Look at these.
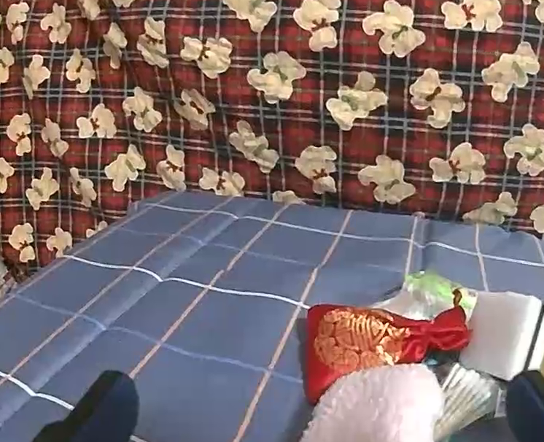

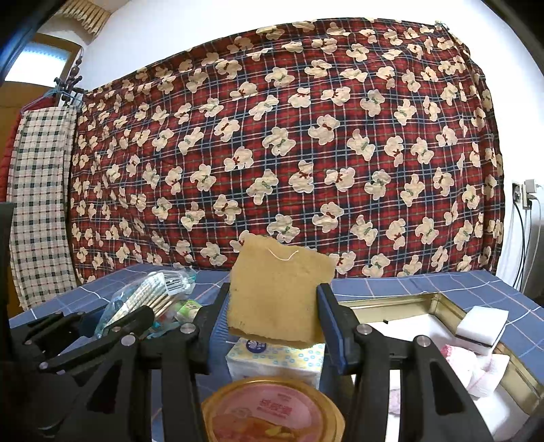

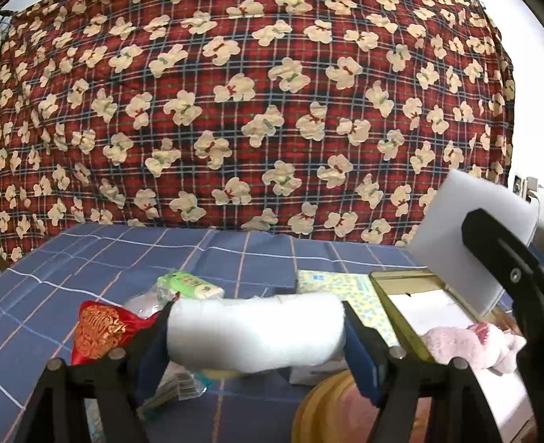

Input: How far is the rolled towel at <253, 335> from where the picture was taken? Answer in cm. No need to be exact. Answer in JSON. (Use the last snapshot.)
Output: {"value_cm": 8}
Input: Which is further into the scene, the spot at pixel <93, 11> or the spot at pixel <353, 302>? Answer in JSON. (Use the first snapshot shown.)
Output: {"value": "spot at pixel <93, 11>"}
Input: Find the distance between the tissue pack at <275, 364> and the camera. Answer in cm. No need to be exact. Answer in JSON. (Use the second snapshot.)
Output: {"value_cm": 16}
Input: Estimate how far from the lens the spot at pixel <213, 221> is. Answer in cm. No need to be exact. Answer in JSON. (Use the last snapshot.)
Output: {"value_cm": 50}
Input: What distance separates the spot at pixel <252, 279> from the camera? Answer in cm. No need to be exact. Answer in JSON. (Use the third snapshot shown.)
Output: {"value_cm": 34}
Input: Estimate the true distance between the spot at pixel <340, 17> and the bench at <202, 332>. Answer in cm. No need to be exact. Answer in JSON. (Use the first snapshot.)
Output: {"value_cm": 41}
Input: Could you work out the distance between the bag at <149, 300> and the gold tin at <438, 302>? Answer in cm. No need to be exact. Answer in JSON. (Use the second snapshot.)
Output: {"value_cm": 39}
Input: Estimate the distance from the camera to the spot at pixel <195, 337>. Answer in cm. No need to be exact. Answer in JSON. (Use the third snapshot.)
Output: {"value_cm": 8}
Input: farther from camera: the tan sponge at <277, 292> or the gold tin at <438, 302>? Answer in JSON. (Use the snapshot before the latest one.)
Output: {"value": "gold tin"}
